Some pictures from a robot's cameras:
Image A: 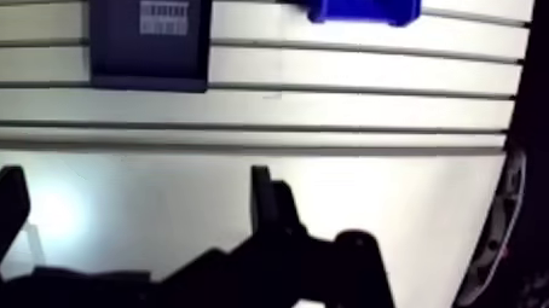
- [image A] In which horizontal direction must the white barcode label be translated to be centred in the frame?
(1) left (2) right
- (2) right
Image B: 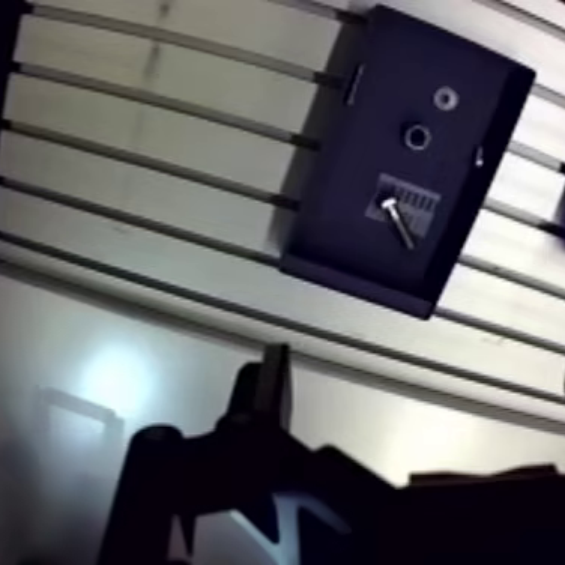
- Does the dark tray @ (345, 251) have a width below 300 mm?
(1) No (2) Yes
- (2) Yes
